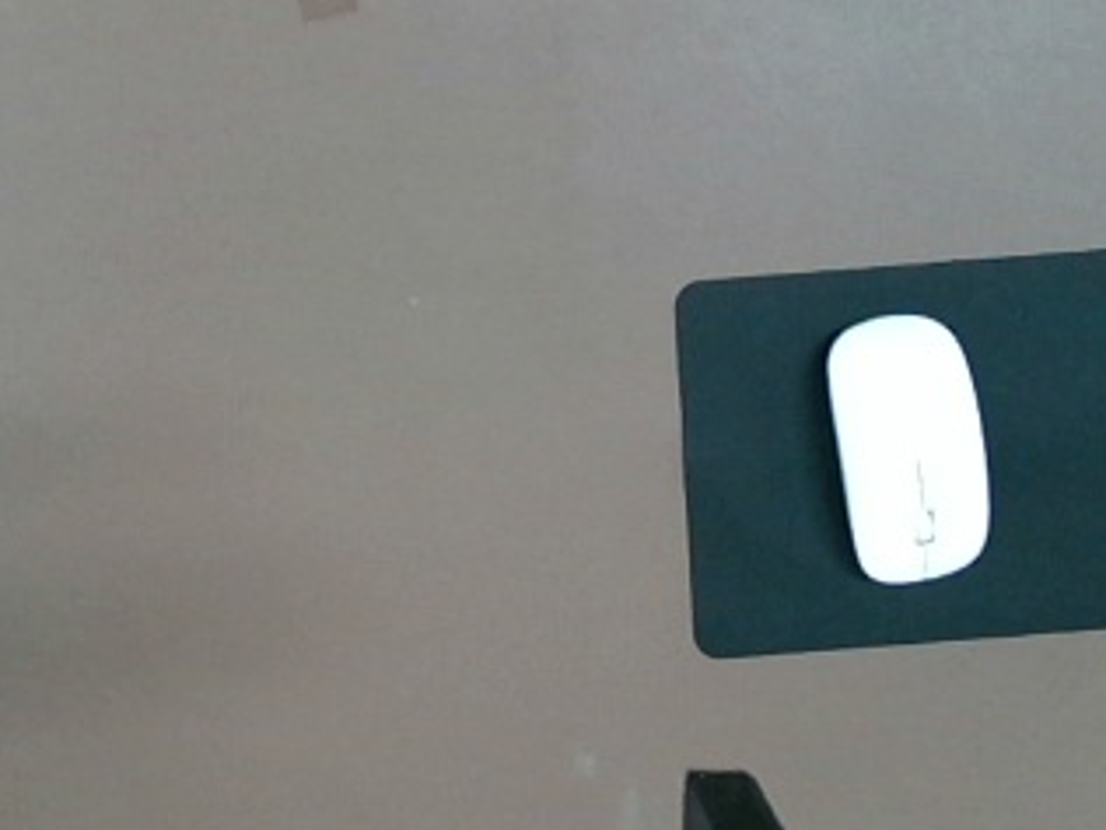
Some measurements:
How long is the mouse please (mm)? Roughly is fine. 109
